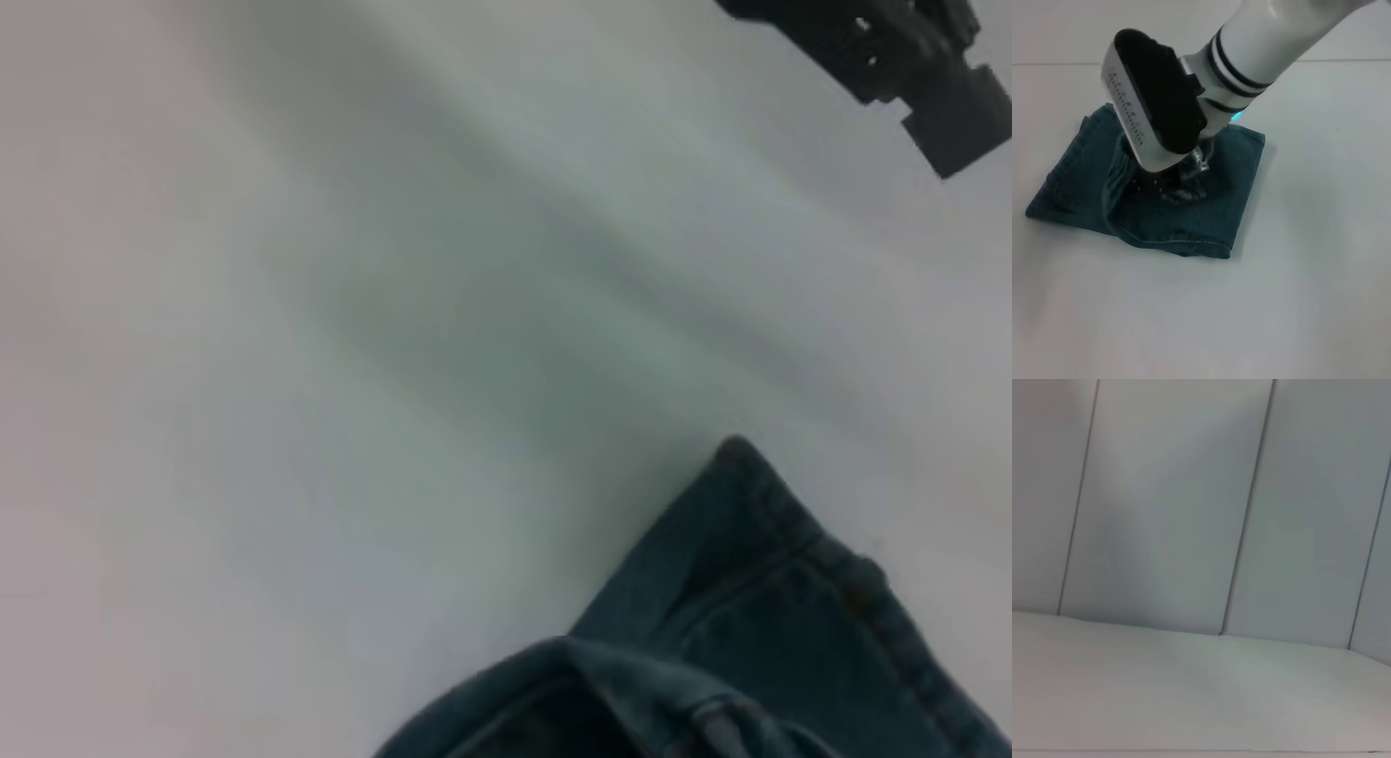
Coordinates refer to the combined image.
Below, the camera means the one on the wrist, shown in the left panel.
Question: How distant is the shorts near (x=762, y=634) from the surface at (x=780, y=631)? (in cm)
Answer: 0.6 centimeters.

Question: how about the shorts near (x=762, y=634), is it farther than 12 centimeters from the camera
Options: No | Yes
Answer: Yes

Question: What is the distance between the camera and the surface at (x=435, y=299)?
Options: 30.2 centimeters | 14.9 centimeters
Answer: 30.2 centimeters

